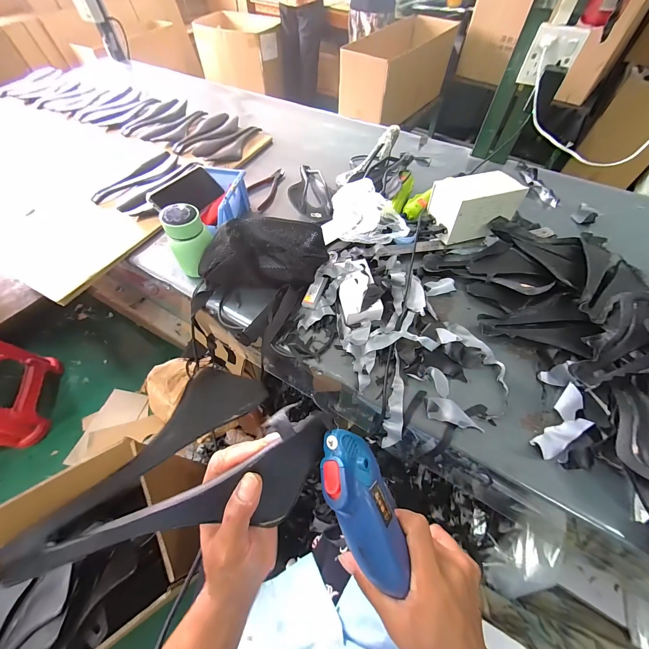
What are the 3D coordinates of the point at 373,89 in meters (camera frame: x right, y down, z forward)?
(0.281, -1.344, 1.634)

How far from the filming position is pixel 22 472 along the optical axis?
124.3cm

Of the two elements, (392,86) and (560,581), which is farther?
(392,86)

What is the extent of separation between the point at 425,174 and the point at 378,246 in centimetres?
37.2

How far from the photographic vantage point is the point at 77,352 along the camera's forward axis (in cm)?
149.7

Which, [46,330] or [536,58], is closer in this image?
[536,58]

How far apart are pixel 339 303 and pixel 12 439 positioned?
1.58 meters

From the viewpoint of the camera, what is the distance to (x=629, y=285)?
0.51 meters

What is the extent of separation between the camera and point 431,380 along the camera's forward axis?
45.8cm

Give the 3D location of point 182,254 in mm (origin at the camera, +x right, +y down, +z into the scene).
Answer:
(-265, -130, 531)

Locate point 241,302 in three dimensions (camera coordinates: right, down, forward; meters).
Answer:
(-0.154, -0.041, 0.532)

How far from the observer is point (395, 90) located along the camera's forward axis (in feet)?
6.32

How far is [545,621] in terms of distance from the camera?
830mm

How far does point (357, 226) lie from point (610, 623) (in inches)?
50.71

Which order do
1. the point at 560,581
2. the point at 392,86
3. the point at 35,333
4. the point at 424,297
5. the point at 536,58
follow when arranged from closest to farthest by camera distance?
1. the point at 424,297
2. the point at 536,58
3. the point at 560,581
4. the point at 35,333
5. the point at 392,86

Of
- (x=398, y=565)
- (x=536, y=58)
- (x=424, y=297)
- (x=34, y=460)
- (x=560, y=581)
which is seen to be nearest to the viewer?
(x=398, y=565)

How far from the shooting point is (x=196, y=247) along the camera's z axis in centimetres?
53.3

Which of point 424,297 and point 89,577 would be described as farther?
point 89,577

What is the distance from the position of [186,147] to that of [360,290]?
72.0 cm

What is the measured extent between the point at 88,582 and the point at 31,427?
3.062ft

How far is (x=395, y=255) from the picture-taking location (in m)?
0.57

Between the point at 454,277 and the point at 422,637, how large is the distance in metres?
0.51

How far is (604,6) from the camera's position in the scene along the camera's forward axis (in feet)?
1.72
